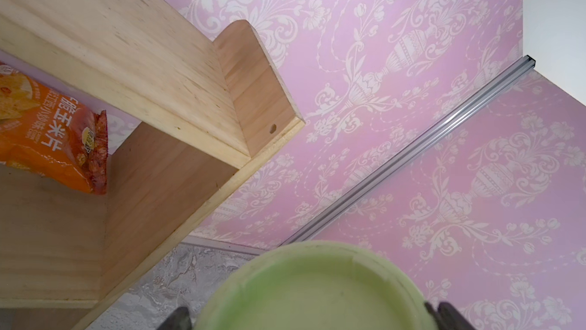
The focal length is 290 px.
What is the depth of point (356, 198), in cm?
93.4
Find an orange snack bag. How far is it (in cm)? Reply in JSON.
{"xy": [7, 120], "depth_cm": 27.7}
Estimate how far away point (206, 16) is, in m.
0.418
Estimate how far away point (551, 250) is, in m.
0.654
